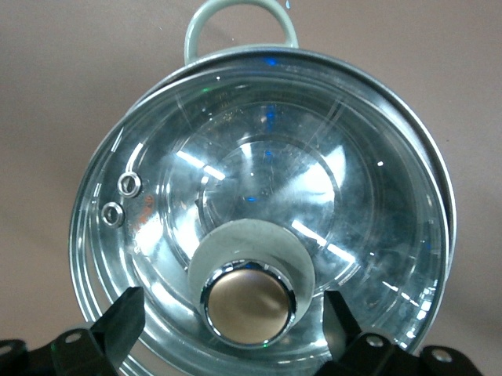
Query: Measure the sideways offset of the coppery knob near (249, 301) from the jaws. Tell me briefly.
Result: About 0.9cm to the right, I think.
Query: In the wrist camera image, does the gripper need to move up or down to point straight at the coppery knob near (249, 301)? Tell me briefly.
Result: Move up in the image.
